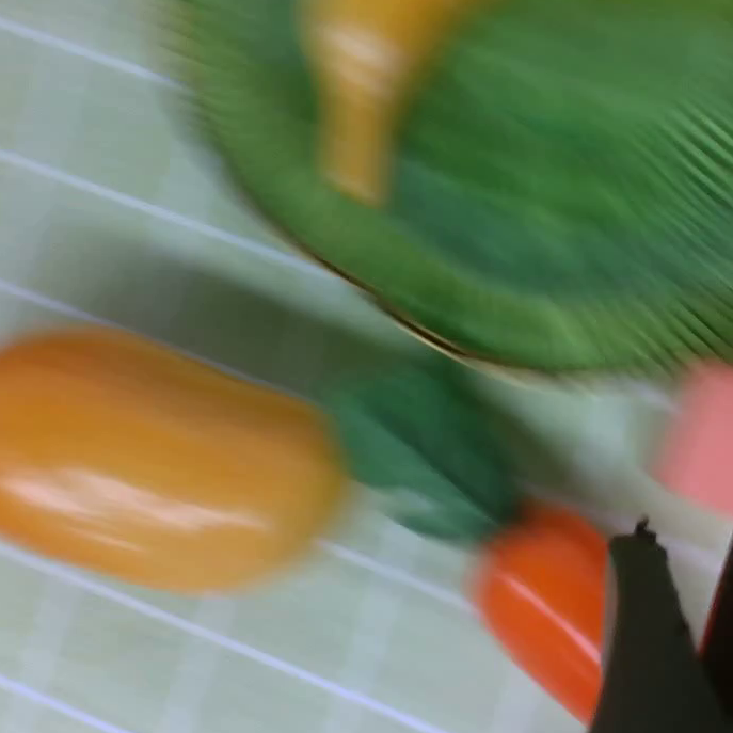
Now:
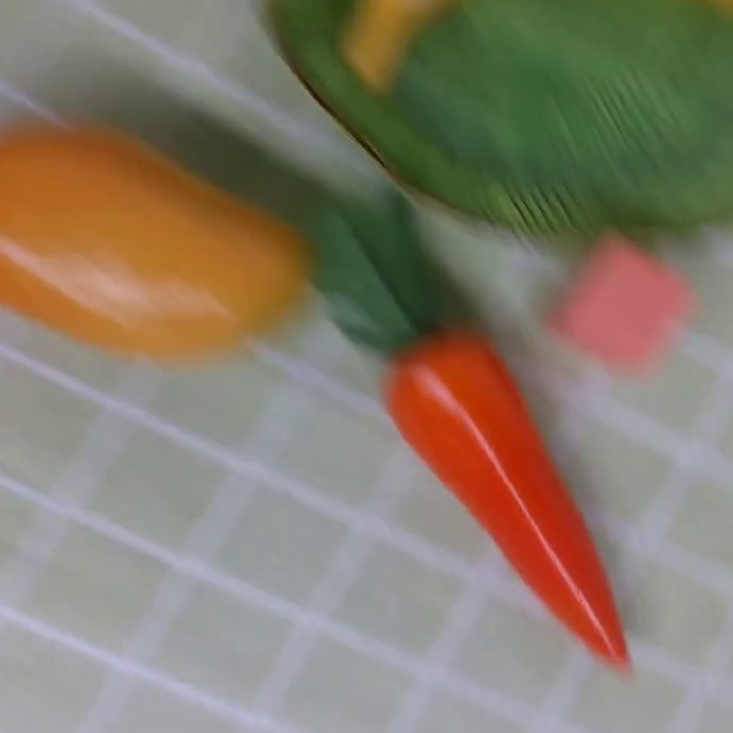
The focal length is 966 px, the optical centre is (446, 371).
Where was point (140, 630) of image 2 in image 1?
out of view
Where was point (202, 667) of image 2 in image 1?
out of view
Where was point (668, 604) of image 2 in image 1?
out of view
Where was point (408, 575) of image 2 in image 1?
out of view
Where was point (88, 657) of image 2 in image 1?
out of view
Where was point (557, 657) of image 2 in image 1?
out of view
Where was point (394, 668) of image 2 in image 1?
out of view
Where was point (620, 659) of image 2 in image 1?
out of view
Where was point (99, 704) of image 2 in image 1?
out of view
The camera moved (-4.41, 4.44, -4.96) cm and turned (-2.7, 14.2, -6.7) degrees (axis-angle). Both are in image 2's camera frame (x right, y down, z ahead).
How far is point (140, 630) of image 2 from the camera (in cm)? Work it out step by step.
In image 1: out of view, so can't triangulate
Depth by eye ≈ 33.0 cm
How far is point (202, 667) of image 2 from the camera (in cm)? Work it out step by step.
In image 1: out of view, so can't triangulate
Depth by eye ≈ 33.2 cm
